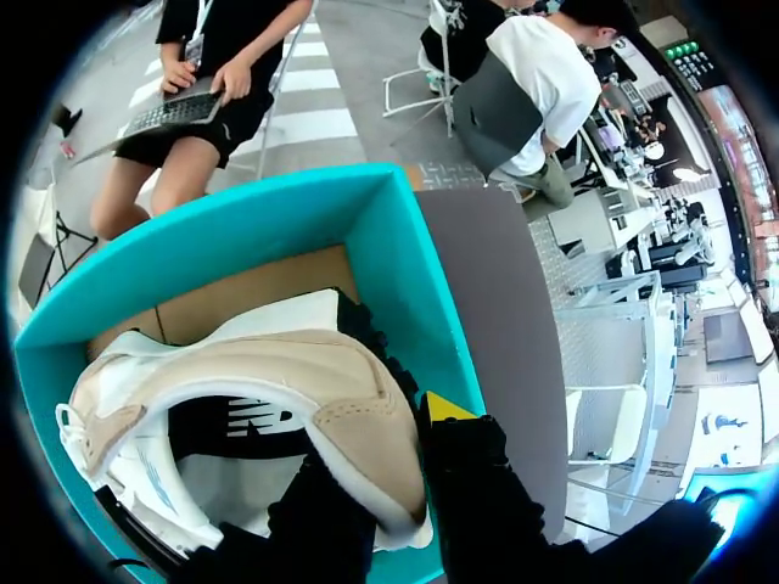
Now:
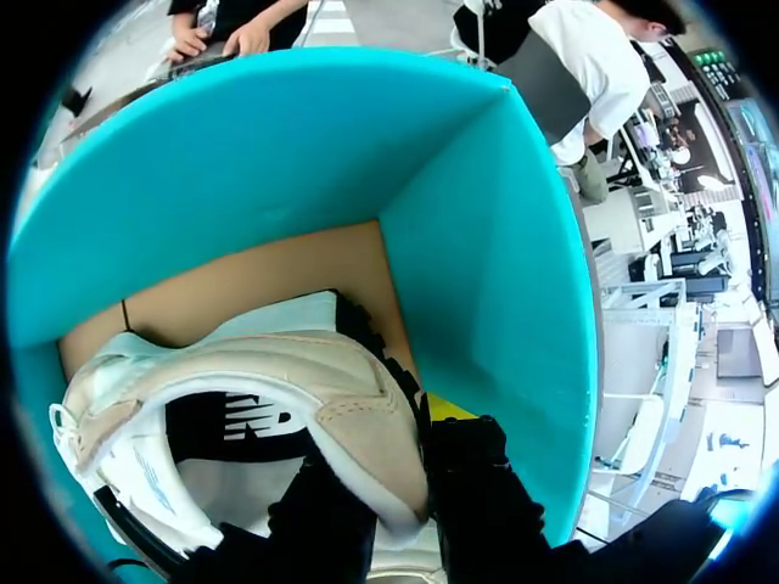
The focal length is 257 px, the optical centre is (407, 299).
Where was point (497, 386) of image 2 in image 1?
[416, 343]
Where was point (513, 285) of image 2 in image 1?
[409, 277]
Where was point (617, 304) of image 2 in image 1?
[594, 301]
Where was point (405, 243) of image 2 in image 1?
[360, 260]
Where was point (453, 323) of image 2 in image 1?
[390, 308]
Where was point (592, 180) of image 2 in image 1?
[554, 187]
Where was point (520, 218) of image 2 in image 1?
[405, 241]
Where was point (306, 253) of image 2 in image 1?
[295, 271]
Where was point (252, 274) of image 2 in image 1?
[259, 286]
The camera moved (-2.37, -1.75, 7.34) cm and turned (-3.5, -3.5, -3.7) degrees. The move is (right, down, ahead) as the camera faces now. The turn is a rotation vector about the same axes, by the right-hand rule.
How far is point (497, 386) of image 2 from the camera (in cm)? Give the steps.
In image 1: (416, 343)
Lens distortion: too large to triangulate
Estimated depth ≈ 10.2 cm
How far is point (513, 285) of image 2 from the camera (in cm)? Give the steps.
In image 1: (409, 277)
Lens distortion: small
With the camera's turn undone = (409, 277) rotated by (3.5, 3.5, 3.7) degrees = (427, 262)
Parallax in x = 427 − 513 = -86 px
Pixels from centre = 427 − 407 = 20 px
Depth = (focal length × move right − pixels from centre × move ahead) ÷ parallax = (257 × (-2.37) − 20 × 7.34) ÷ (-86) = (-609.09 − 146.8) ÷ (-86) = -755.89 ÷ (-86) = 8.8 cm
